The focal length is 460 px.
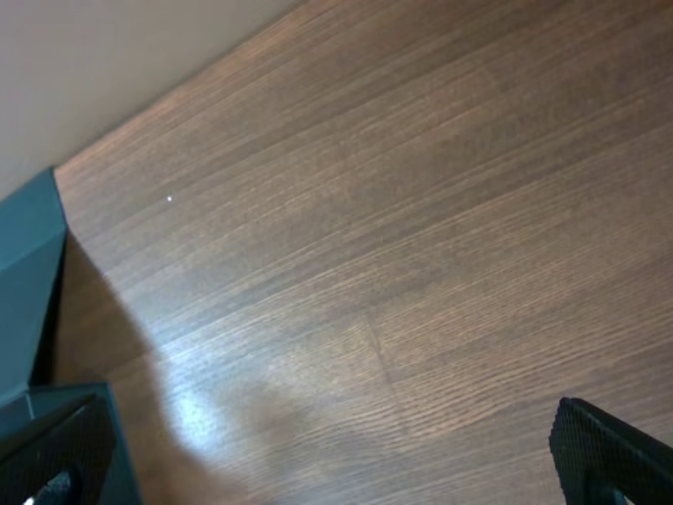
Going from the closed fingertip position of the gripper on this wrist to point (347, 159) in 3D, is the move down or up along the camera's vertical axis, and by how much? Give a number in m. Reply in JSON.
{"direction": "up", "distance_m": 0.113}

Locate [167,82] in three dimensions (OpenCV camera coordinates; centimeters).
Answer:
(-16.7, -16.9, 44.6)

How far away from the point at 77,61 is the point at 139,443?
13.30 inches

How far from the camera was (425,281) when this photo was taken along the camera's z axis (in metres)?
0.346

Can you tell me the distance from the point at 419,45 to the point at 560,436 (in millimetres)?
357

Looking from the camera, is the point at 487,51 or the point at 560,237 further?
the point at 487,51

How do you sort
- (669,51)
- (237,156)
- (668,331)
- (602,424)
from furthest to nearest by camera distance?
(237,156)
(669,51)
(668,331)
(602,424)

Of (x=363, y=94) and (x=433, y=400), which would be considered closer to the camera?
(x=433, y=400)

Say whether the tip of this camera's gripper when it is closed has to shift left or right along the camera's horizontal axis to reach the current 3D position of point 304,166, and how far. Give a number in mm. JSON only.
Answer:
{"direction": "left", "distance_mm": 27}

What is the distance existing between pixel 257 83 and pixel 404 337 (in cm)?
26.7

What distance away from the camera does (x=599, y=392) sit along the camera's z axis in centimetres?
29.9

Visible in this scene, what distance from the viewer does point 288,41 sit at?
0.421 metres

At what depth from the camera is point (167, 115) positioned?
17.69 inches

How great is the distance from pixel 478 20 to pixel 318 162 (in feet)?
0.569

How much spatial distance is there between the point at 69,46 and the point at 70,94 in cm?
5.5

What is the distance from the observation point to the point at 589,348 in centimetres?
30.5

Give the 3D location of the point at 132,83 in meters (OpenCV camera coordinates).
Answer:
(-0.196, -0.162, 0.432)

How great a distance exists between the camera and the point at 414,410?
0.332 m

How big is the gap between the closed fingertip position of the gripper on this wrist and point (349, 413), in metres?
0.266

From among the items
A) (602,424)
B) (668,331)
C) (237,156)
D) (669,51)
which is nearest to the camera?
(602,424)

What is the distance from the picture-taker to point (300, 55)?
41.4 centimetres

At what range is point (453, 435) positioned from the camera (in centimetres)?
32.1

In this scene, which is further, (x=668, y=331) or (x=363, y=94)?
(x=363, y=94)

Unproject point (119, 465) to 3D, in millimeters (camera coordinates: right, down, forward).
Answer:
(-185, 182, 385)

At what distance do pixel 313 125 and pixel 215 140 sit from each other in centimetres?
9.8

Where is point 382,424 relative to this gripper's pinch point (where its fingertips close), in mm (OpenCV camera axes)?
(35, 93, 243)

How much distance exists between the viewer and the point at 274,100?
41.4 cm
